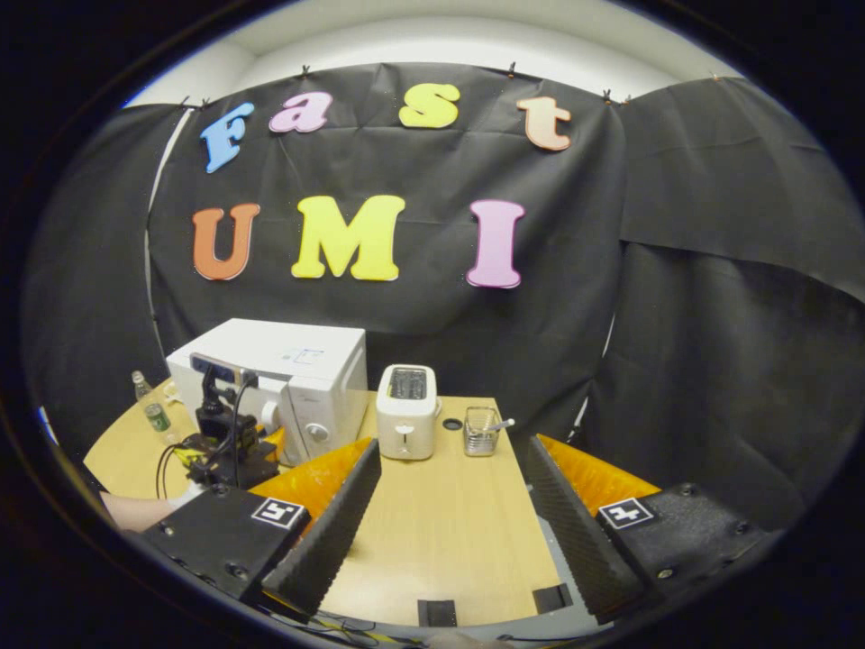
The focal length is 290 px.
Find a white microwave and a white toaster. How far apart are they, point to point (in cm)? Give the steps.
White microwave: at (307, 397), depth: about 42.8 cm
White toaster: at (407, 388), depth: about 61.4 cm
Difference across the image: about 14.7 cm
Depth difference = 61.4 - 42.8 = 18.6 cm
Total distance = sqrt(difference across the image^2 + depth difference^2) = sqrt(14.7^2 + 18.6^2) = 23.7 cm
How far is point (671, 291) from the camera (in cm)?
59.1
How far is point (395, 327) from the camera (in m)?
0.903
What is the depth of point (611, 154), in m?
0.699
